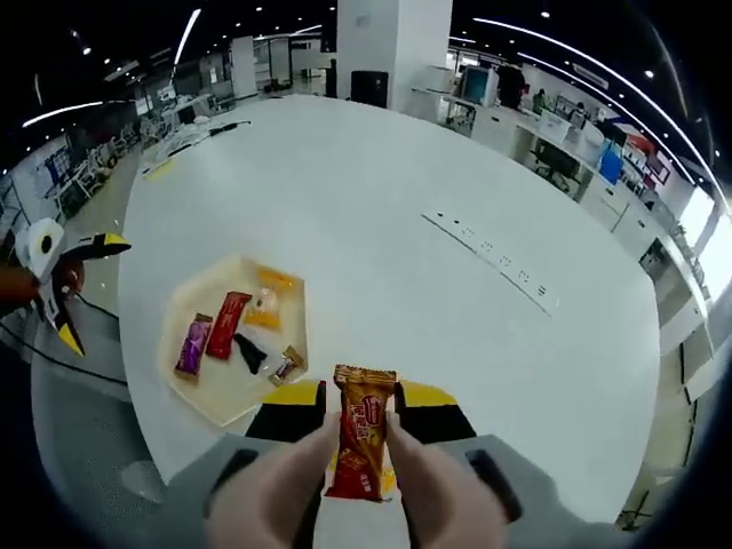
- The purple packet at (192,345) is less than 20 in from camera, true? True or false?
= true
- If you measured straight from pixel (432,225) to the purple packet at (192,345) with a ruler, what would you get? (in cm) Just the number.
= 41.2
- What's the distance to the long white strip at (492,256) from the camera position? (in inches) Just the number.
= 14.5
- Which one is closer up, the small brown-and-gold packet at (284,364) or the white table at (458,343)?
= small brown-and-gold packet
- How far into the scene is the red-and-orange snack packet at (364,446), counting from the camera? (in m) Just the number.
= 0.086
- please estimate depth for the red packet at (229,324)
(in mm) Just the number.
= 255
